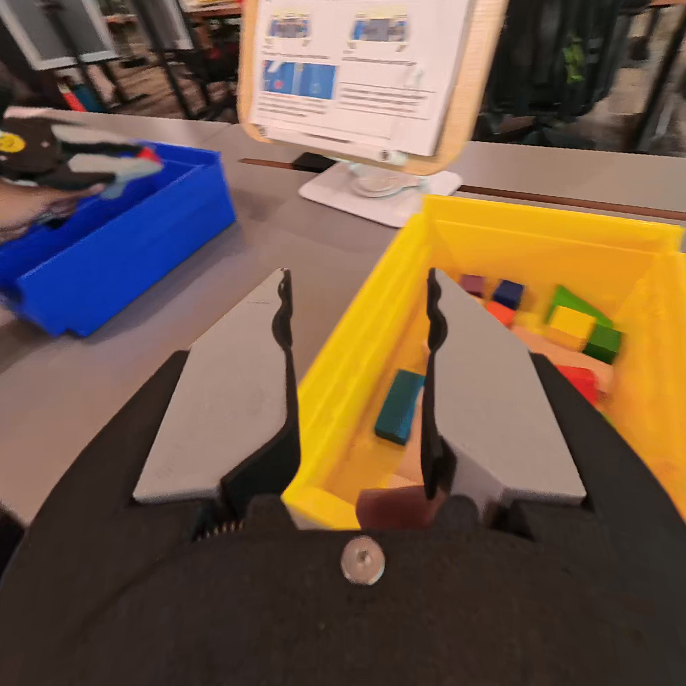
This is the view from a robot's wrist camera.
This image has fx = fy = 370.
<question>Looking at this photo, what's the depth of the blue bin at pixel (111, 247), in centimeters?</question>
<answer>42.1</answer>
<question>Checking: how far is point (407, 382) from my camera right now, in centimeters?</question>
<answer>32.0</answer>
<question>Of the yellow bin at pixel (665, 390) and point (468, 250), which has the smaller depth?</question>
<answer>yellow bin at pixel (665, 390)</answer>
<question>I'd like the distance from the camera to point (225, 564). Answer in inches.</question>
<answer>2.1</answer>
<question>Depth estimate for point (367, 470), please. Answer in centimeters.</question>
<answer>29.8</answer>
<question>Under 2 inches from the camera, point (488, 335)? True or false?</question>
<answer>false</answer>
